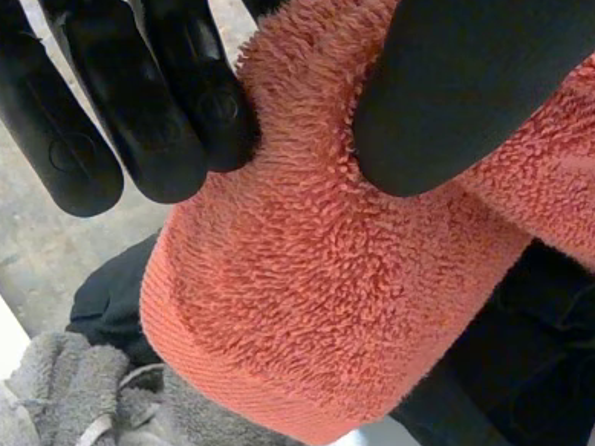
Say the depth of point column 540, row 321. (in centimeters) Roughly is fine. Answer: 29 centimeters.
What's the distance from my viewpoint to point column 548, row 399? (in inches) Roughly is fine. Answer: 11 inches.
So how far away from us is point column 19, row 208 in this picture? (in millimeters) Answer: 592 millimeters.
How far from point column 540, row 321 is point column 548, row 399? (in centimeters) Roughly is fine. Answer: 4 centimeters.
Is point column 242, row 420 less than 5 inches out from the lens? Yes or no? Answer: No.
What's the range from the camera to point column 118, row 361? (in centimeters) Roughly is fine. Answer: 38 centimeters.
